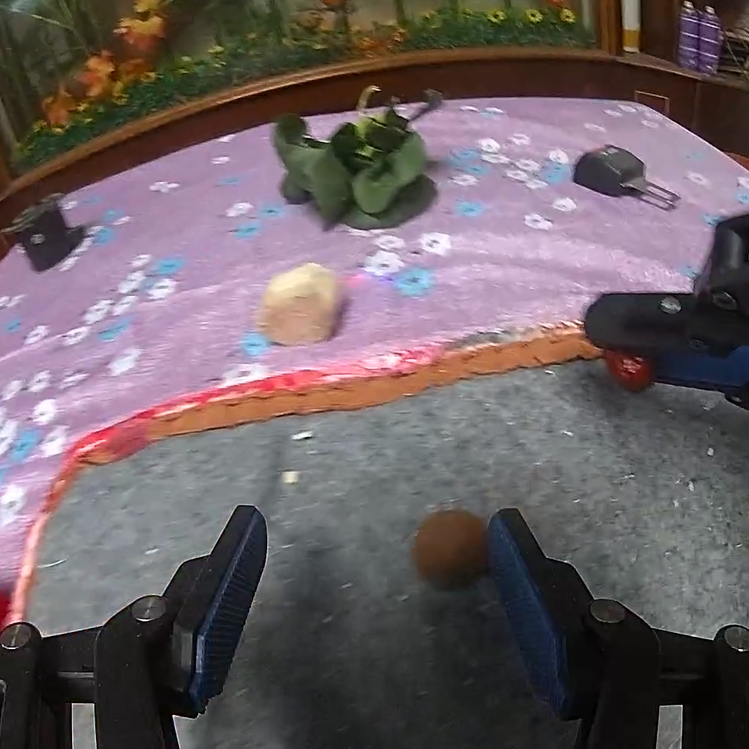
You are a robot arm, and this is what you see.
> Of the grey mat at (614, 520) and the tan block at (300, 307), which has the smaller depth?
The grey mat is nearer.
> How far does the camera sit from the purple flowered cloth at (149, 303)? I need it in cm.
Roughly 29.2 cm.
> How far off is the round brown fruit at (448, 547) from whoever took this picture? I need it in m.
I'd estimate 0.135 m.
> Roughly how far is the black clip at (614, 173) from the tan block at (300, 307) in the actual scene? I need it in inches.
Just about 10.4 in.
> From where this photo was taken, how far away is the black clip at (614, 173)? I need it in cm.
Somewhere near 29.9 cm.
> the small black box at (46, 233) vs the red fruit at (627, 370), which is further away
The small black box sits farther back.
